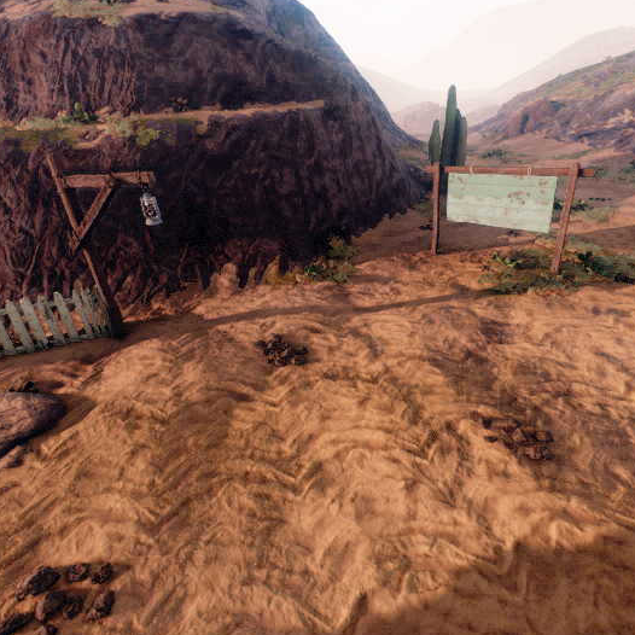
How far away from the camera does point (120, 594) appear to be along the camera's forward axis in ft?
10.6

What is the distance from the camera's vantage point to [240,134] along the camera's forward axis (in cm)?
1036

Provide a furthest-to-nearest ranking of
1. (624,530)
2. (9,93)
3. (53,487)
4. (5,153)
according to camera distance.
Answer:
(9,93) → (5,153) → (53,487) → (624,530)

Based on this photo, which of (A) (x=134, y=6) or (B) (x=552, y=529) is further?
(A) (x=134, y=6)

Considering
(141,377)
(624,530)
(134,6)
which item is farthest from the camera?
(134,6)

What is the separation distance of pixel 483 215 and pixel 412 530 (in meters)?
7.52

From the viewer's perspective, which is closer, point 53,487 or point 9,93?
point 53,487

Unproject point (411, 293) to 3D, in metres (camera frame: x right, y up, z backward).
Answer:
(1.98, 0.50, -8.14)

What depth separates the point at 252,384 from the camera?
5.64 m

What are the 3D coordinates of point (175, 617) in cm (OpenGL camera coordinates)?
(-111, -235, -307)

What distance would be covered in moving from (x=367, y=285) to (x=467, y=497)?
5551 mm

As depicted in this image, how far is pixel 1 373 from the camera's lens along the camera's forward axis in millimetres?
6235

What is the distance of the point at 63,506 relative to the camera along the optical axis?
4.08 m

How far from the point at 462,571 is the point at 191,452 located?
3.07 metres

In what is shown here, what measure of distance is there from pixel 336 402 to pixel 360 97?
518 inches

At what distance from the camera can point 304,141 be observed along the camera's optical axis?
11.6 m

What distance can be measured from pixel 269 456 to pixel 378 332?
3.15m

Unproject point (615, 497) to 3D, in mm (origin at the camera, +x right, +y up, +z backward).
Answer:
(2801, -1698, -3606)

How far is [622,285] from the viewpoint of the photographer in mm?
7605

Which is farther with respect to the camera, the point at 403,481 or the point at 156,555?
the point at 403,481

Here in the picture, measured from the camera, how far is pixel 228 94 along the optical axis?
1235 cm

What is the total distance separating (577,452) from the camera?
4137 mm

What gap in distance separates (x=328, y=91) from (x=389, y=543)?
14.5 m
